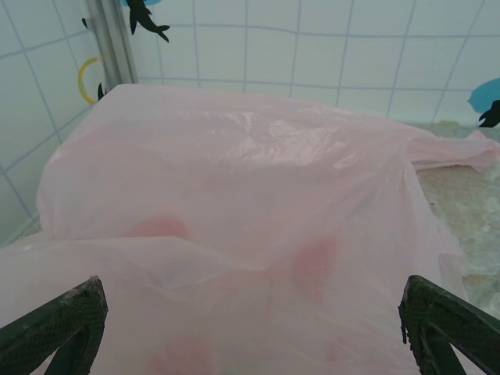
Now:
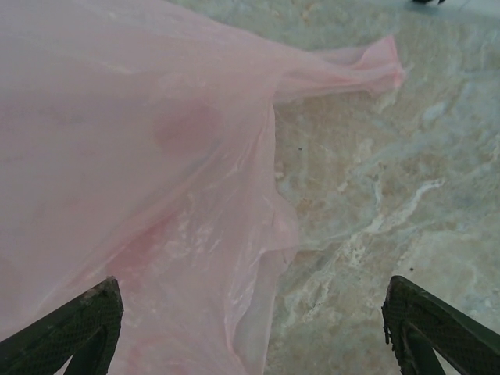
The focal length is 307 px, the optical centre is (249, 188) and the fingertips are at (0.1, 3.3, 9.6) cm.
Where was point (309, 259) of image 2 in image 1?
[483, 282]
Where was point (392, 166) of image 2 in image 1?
out of view
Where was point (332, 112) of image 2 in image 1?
[449, 182]
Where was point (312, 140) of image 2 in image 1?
[440, 198]
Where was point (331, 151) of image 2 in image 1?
[462, 205]
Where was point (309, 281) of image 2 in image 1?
[494, 301]
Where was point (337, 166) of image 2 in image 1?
[473, 214]
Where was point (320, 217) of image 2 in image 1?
[476, 249]
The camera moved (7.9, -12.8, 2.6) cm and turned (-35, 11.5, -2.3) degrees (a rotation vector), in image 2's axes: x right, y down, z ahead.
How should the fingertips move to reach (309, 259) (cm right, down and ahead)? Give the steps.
In image 1: (483, 282)
Lens distortion: small
Corrected for the turn = (483, 282) rotated by (35, -11.5, 2.3) degrees = (397, 95)
Parallax in y = 95 - 259 = -164 px
Pixels from centre = 95 - 188 = -93 px
Depth = (focal length · move down - pixels from centre · move ahead) / parallax = (307 · (-12.8) - (-93) · 2.6) / (-164) = (-3929.6 - (-241.8)) / (-164) = -3687.8 / (-164) = 22.5 cm
Right of the camera = (x - centre x) · depth / focal length = (309 - 249) · 22.5 / 307 = 4.4 cm
Down from the camera = (y - centre y) · depth / focal length = (259 - 188) · 22.5 / 307 = 5.2 cm
From the fingertips = (right, down, depth) - fingertips = (4.4, 5.2, 22.5) - (0.1, 3.3, 9.6) = (4.3, 1.9, 12.9) cm
If I closed now, would that point be between the fingertips? no
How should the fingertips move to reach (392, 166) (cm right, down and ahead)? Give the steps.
In image 1: out of view, so can't triangulate
Estimated depth ≈ 26.3 cm
Right of the camera ≈ 12.4 cm
Down from the camera ≈ -1.9 cm
From the fingertips = (right, down, depth) - fingertips = (12.4, -1.9, 26.3) - (0.1, 3.3, 9.6) = (12.3, -5.2, 16.7) cm
If I closed now, would that point be between the fingertips? no
